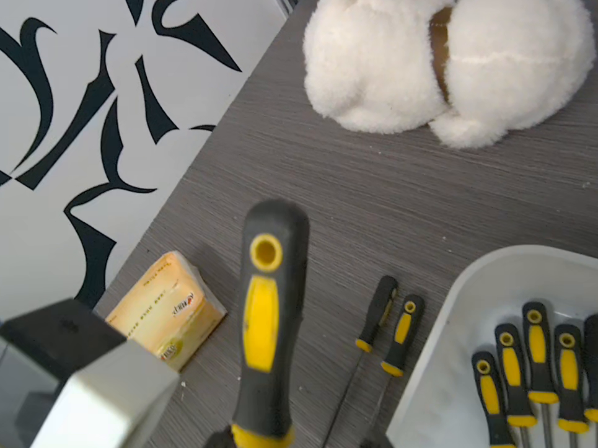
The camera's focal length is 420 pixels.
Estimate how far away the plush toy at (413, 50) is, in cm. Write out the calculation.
Physical size ≈ 22.3 cm
Edge pixels: (306, 62), (592, 32)
Size in pixels = √((592 − 306)² + (62 − 32)²) = 288 px
Depth = focal length × physical size ÷ size in pixels = 420 × 22.3 ÷ 288 = 32.5 cm
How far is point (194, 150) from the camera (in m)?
0.680
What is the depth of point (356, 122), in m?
0.435
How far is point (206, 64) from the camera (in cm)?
65.3
